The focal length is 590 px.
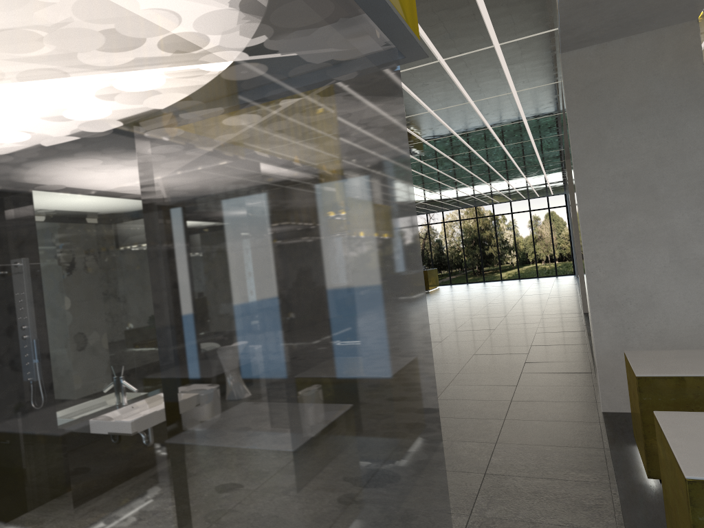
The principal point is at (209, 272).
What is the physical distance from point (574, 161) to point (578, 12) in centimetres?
234

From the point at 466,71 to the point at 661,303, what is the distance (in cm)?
518

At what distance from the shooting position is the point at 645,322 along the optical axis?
27.5 ft

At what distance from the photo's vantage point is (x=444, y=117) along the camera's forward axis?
14448mm

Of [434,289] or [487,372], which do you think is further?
[434,289]

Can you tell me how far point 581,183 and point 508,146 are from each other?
12204 millimetres

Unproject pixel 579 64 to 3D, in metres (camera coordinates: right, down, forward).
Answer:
(5.45, -3.06, 8.63)

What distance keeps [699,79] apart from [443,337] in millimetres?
11110

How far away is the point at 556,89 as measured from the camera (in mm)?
12848

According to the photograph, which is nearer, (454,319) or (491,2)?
(491,2)

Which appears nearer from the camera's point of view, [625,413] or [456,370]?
[625,413]

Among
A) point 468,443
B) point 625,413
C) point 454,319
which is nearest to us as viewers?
point 468,443

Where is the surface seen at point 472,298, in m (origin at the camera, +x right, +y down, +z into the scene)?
(14.07, 1.38, 31.37)

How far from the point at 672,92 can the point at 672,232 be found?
1921 mm

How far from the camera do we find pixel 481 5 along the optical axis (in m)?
8.16

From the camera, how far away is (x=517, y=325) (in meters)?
19.0

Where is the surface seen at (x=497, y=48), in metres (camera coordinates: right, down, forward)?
(4.91, -3.82, 9.98)

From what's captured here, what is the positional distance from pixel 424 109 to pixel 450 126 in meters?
2.51

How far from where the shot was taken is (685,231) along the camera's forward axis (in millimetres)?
8090

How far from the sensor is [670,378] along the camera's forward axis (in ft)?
19.0

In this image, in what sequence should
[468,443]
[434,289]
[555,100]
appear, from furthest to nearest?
[434,289] → [555,100] → [468,443]

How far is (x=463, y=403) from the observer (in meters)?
9.99

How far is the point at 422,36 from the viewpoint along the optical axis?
9.04 metres
